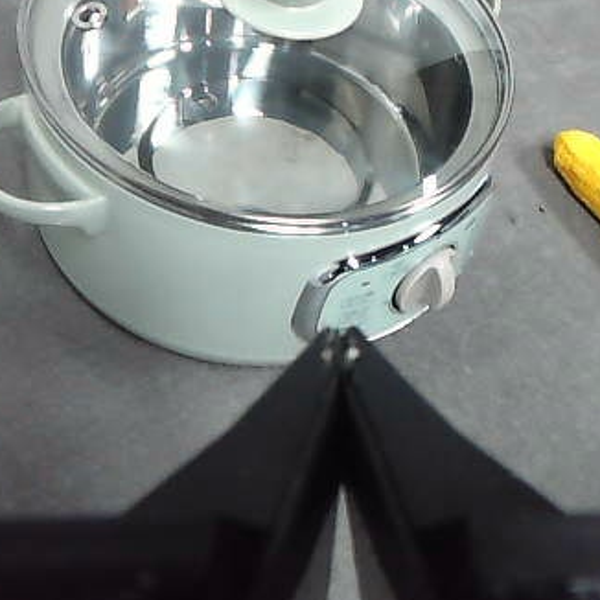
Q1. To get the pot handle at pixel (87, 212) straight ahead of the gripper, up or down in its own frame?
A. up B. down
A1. B

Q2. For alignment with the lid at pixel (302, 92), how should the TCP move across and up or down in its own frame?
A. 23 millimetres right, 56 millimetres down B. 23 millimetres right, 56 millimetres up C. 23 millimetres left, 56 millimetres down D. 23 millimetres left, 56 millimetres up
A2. C

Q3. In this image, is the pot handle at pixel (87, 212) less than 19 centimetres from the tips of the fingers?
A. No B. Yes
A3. A

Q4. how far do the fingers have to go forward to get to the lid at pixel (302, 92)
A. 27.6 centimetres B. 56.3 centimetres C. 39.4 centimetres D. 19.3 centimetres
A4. C

